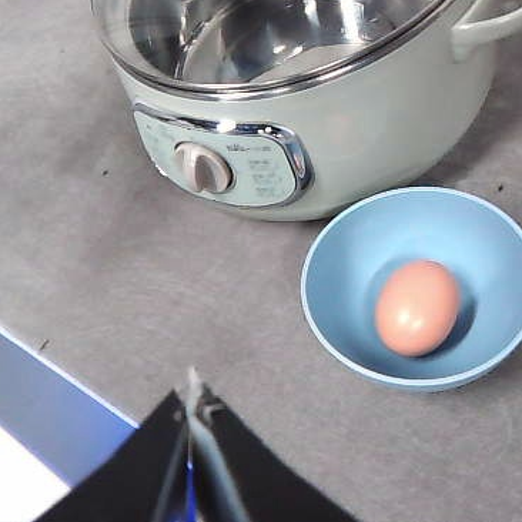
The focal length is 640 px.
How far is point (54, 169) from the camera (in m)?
0.55
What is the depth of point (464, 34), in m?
0.32
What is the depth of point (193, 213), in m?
0.48
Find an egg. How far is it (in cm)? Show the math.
Position in the image: (417, 308)
Edges: (396, 351), (439, 264)
Size in pixels = √((439 - 396)² + (351 - 264)²) = 97 px
True size ≈ 5.4 cm
Distance from the camera = focal length · true size / size in pixels = 640 · 5.4 / 97 = 35.6 cm
